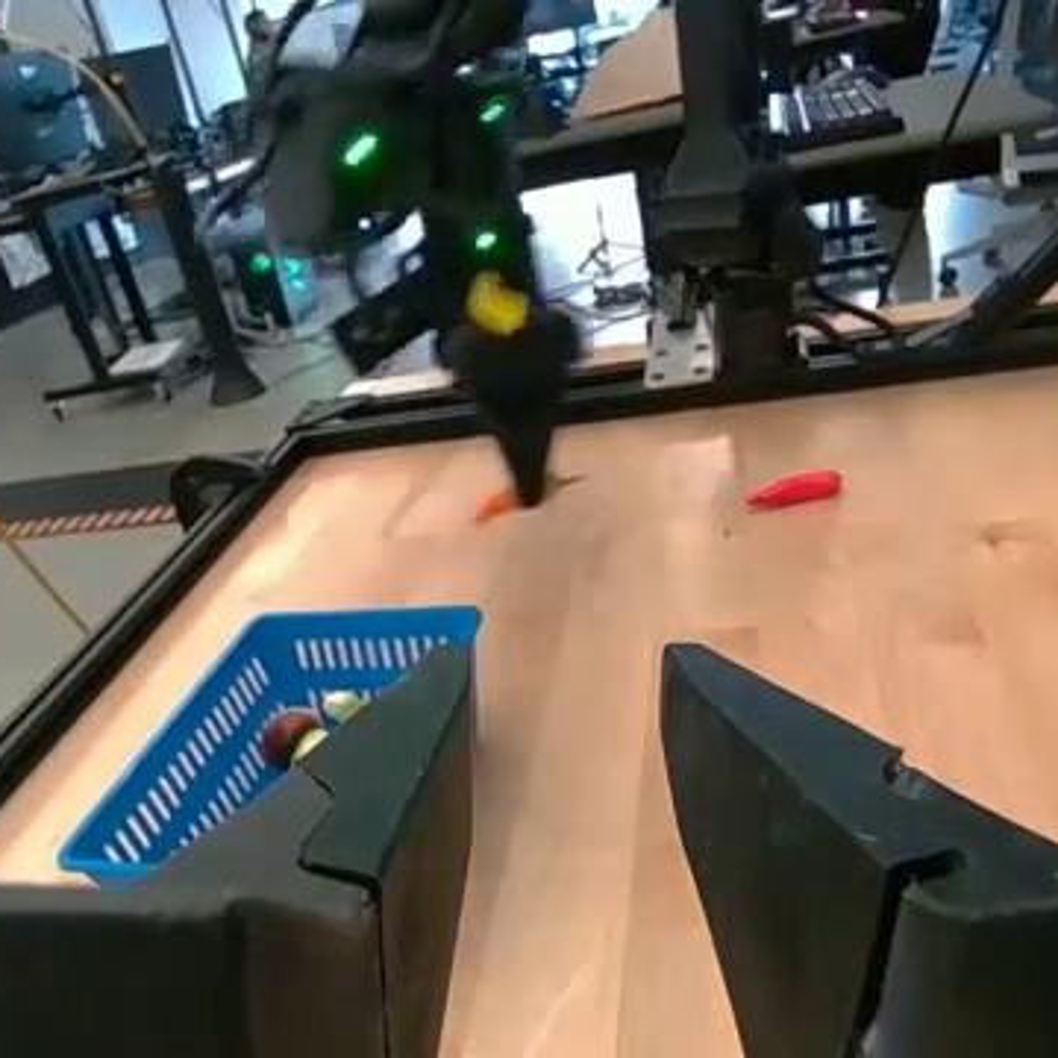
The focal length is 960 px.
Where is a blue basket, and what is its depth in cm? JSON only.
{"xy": [304, 656], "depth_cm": 43.3}
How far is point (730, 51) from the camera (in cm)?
58.8
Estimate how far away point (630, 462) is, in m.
0.638
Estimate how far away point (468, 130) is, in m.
0.442
